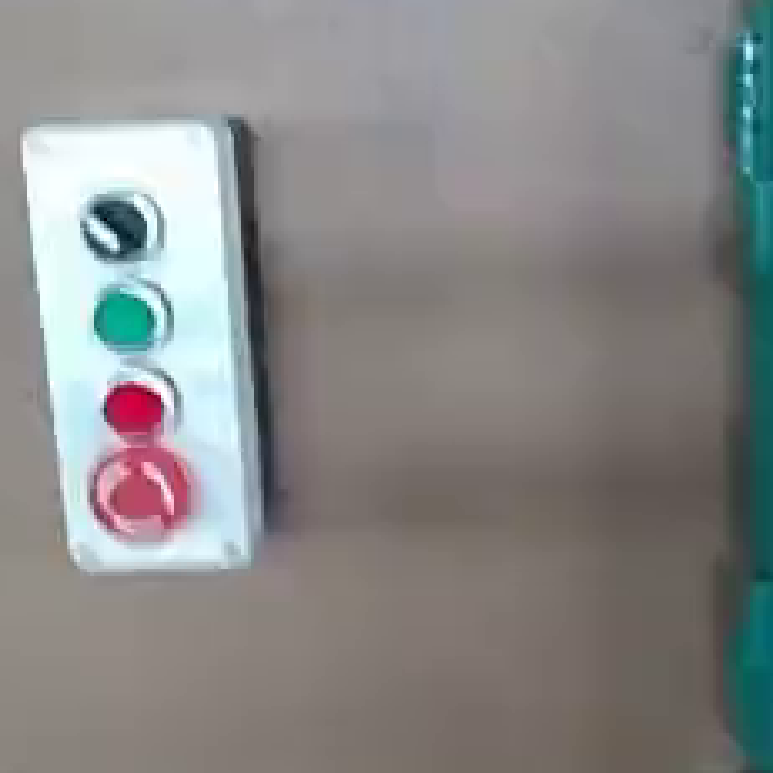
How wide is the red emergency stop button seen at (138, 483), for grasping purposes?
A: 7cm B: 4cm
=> B
